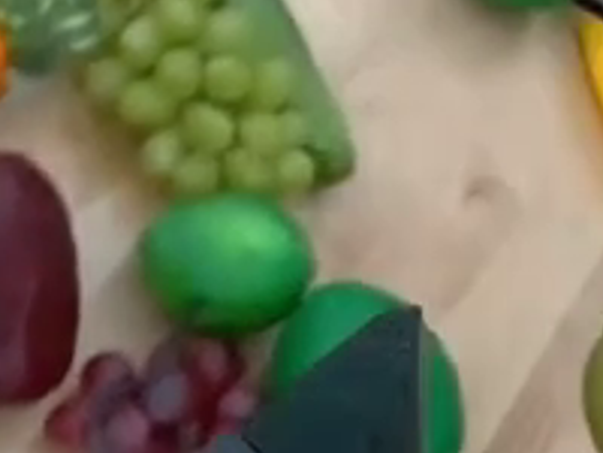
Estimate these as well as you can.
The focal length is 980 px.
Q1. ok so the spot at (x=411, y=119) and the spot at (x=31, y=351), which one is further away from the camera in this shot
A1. the spot at (x=411, y=119)

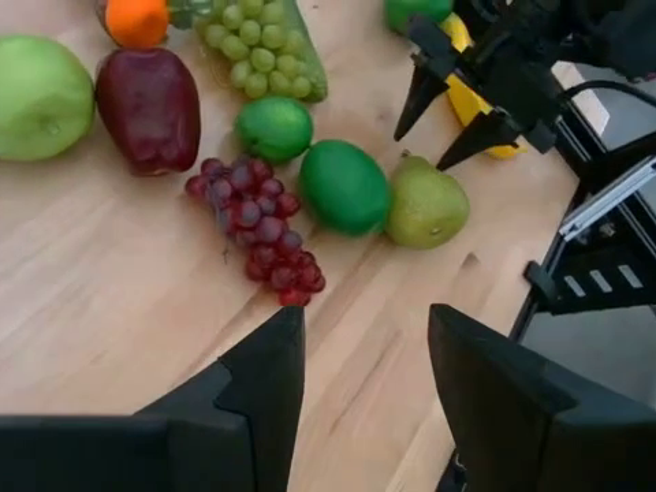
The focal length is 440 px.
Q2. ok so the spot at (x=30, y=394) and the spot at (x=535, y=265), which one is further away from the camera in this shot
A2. the spot at (x=535, y=265)

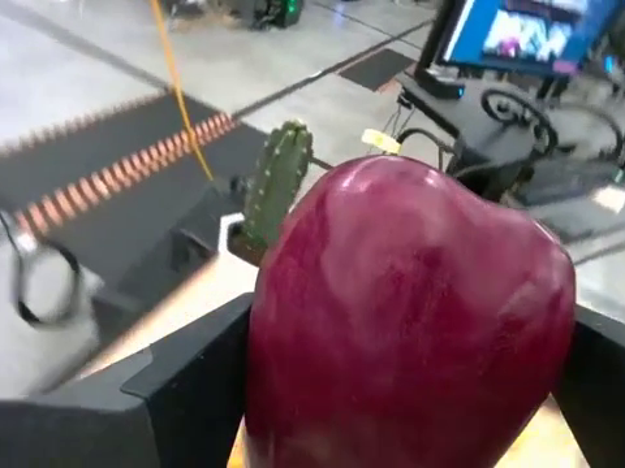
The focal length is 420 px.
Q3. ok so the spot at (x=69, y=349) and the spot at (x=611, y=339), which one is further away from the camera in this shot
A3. the spot at (x=69, y=349)

